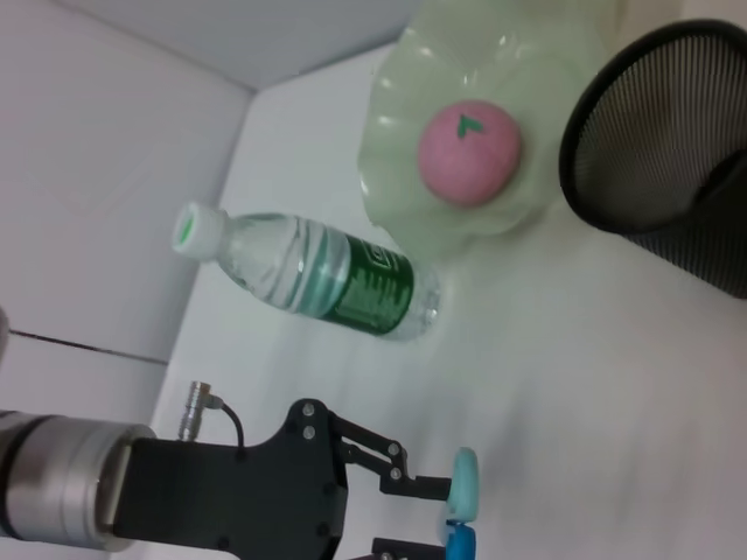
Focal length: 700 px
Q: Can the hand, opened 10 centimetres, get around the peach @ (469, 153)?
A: Yes
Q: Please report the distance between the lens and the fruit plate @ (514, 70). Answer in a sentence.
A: The fruit plate @ (514, 70) is at a depth of 48.5 centimetres.
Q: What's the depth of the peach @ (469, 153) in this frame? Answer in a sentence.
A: The range from the camera to the peach @ (469, 153) is 42.7 centimetres.
